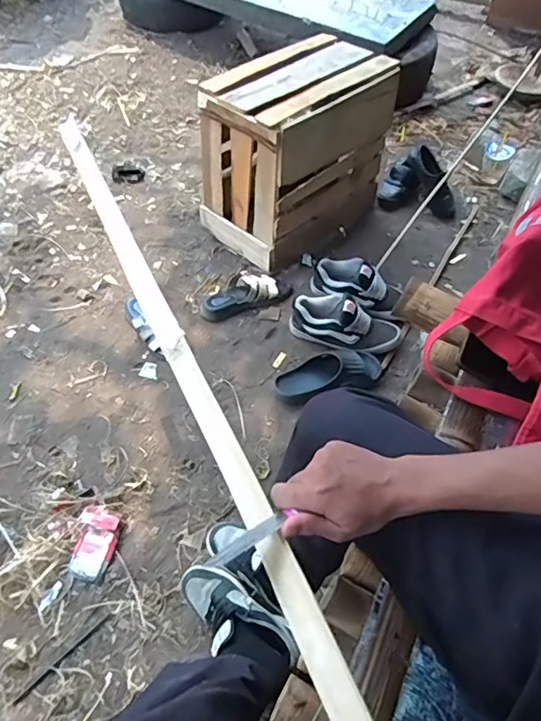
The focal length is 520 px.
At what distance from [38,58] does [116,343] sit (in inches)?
59.89

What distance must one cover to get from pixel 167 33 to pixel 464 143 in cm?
133.9

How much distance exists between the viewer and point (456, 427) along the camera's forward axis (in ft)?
2.045

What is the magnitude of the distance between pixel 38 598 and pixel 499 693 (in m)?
0.840

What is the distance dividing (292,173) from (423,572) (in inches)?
60.95

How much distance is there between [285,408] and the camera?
1222 mm

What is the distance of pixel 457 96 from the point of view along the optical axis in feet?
6.974

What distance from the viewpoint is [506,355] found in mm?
637

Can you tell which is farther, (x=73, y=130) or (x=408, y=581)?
(x=73, y=130)

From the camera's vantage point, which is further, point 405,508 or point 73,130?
point 73,130

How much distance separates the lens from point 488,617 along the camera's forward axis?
0.456 meters

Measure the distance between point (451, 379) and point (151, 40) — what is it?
2217 mm

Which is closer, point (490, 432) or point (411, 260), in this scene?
point (490, 432)

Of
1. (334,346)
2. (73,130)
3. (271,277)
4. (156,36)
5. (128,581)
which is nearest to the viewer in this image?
(73,130)

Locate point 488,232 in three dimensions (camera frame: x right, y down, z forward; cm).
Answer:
(68.6, -40.5, 165.2)

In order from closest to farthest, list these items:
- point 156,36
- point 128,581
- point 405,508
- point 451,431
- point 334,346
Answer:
point 405,508, point 451,431, point 128,581, point 334,346, point 156,36

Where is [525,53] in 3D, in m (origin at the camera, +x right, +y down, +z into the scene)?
(1.077, -1.298, 2.196)

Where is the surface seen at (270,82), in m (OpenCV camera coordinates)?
(-0.001, -0.708, 1.309)

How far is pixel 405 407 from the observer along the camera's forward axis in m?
0.653

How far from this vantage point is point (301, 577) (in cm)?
45.1

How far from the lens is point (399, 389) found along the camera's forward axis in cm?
126.8

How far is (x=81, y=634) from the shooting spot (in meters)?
0.944

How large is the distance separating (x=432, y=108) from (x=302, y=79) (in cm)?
94.0
